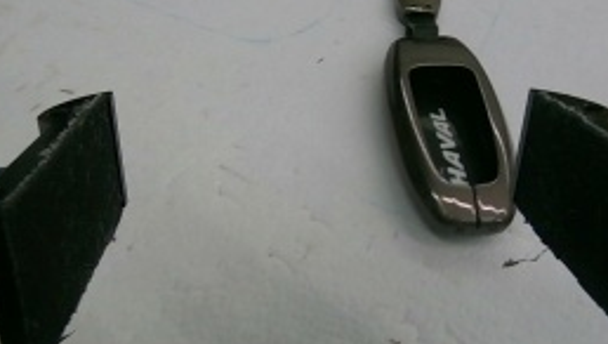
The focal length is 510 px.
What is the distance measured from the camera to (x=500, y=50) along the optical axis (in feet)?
0.755

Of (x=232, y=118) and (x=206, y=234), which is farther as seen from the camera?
(x=232, y=118)

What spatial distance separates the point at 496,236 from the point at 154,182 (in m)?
0.117

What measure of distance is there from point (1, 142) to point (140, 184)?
0.193ft

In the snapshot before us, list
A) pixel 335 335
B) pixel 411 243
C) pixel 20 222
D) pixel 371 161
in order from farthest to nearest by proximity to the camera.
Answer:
pixel 371 161
pixel 411 243
pixel 335 335
pixel 20 222

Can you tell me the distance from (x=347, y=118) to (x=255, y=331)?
9.0 centimetres

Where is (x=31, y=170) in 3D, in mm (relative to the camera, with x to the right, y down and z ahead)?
(-40, 0, 73)

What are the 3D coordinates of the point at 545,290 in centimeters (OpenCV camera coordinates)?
(7.3, 3.6, 16.0)

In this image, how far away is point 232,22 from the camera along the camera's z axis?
9.23 inches

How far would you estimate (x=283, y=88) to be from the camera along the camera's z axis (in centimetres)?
21.0

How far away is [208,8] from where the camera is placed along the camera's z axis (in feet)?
0.788

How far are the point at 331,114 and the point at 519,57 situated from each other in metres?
0.092

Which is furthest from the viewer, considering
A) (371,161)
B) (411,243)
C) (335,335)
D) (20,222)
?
(371,161)

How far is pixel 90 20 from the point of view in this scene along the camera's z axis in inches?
9.14

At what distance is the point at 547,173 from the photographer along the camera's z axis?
100mm

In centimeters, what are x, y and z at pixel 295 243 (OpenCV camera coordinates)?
(-0.3, 2.3, 16.6)

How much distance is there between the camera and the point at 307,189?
0.179 metres

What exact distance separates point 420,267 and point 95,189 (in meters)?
0.106

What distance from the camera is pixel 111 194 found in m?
0.100

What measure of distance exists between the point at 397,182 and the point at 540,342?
6.5cm

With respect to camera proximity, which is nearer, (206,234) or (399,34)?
(206,234)

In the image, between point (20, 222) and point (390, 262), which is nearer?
point (20, 222)

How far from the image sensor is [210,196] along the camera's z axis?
17.6 centimetres
